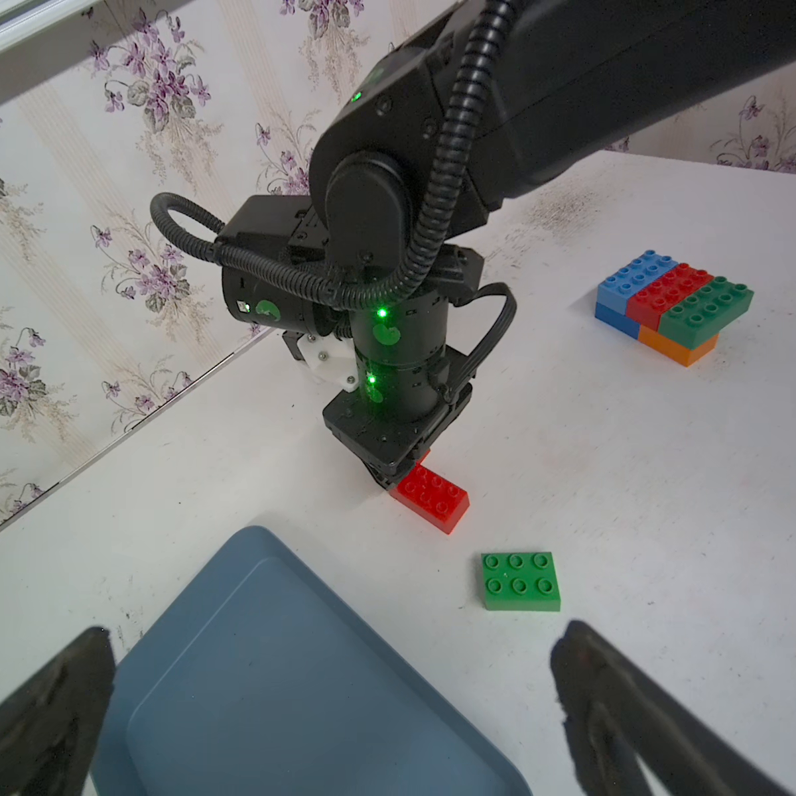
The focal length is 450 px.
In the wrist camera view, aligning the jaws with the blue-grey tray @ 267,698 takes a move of 51 millimeters to the left and 250 millimeters down.
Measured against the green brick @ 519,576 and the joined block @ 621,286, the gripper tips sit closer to the green brick.
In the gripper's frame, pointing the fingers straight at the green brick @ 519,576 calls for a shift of 127 millimeters to the right and 159 millimeters down.
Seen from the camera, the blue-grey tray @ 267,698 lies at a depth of 330 millimeters.
